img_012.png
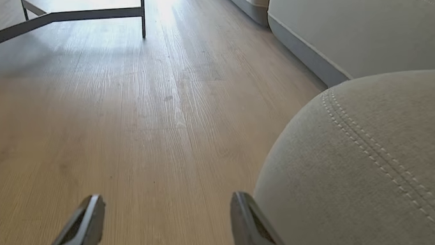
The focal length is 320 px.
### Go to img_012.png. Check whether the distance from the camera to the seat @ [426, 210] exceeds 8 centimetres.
Yes.

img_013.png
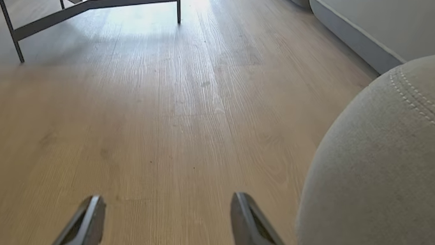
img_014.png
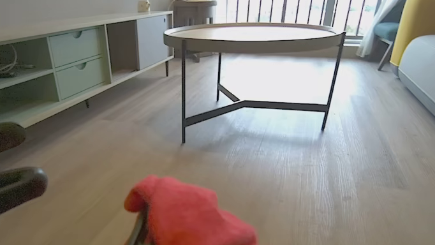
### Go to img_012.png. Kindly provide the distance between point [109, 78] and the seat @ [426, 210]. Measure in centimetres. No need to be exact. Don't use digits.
One hundred one centimetres.

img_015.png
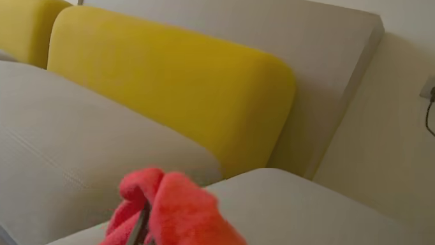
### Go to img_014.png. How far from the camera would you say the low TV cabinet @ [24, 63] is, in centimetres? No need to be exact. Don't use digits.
One hundred thirty-eight centimetres.

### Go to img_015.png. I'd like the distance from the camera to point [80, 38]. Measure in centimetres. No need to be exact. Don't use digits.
One hundred nineteen centimetres.

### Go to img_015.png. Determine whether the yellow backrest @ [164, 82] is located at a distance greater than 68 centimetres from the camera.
Yes.

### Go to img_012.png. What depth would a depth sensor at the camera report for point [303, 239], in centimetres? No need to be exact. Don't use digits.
Twenty-five centimetres.

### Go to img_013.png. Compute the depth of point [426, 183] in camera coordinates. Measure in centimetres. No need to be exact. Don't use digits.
Twenty-one centimetres.

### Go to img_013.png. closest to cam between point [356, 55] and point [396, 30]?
Point [396, 30].

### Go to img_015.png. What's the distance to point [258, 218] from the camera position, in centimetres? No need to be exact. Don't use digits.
Fifty-eight centimetres.

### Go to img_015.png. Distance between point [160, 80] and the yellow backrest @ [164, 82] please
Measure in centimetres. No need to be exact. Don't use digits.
Two centimetres.

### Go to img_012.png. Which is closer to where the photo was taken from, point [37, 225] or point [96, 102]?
Point [37, 225].

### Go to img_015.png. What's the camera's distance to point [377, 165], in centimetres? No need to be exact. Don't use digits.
One hundred nineteen centimetres.

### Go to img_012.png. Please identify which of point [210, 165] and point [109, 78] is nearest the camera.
Point [210, 165].

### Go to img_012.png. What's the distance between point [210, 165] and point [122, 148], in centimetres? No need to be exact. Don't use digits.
Twenty-two centimetres.

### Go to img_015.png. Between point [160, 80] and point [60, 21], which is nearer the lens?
Point [160, 80].

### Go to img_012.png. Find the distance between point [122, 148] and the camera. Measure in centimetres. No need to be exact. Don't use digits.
Seventy-three centimetres.

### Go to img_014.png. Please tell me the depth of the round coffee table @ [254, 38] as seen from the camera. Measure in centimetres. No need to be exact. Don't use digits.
One hundred twenty-five centimetres.

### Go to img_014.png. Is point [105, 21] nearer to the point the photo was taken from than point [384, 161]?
No.

